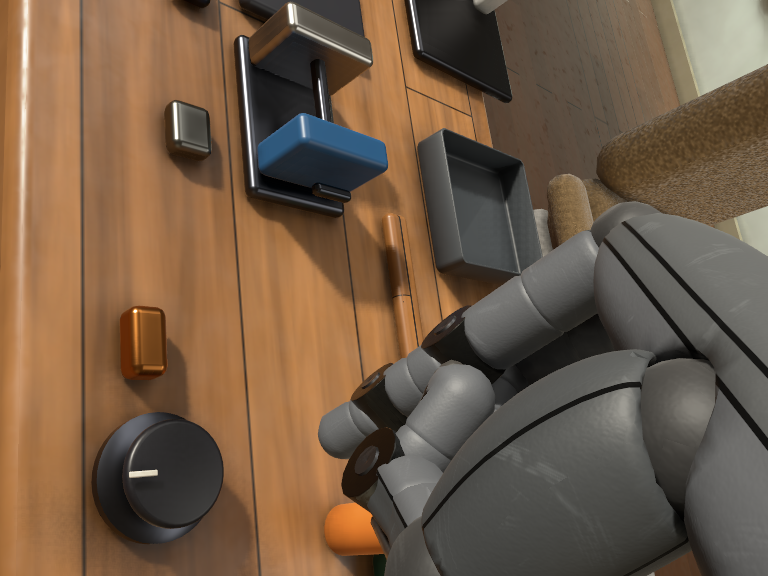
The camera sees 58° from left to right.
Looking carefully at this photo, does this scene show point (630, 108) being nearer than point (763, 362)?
No

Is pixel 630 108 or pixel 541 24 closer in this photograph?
pixel 541 24

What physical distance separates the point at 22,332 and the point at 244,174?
254 mm

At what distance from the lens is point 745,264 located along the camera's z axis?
0.088 metres

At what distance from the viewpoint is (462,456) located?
0.089 m

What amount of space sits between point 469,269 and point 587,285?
718 mm

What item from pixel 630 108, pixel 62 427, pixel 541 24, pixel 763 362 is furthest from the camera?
pixel 630 108

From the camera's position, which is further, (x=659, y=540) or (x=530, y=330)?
(x=530, y=330)

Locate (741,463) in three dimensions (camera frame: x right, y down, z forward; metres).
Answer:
(0.034, 0.017, 0.065)

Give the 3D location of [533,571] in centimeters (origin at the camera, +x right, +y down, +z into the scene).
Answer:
(1.7, 3.3, 8.0)

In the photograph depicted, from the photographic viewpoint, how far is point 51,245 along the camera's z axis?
20.33 inches

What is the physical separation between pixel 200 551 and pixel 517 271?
585mm

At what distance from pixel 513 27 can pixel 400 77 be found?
2.643 meters

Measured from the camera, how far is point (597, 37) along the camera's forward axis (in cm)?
405.9

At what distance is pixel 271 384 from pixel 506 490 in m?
0.554

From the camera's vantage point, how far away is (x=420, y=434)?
0.120 meters

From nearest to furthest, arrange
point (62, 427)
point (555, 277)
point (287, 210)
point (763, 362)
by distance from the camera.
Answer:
point (763, 362) → point (555, 277) → point (62, 427) → point (287, 210)

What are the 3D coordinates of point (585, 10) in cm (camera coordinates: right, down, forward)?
(118.1, -162.7, 404.9)

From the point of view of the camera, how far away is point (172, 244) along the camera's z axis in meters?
0.590

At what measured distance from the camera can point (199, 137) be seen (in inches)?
24.24

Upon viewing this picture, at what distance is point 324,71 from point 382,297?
0.798ft

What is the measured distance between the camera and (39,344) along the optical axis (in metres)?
0.490

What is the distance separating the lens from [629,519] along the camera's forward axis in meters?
0.075
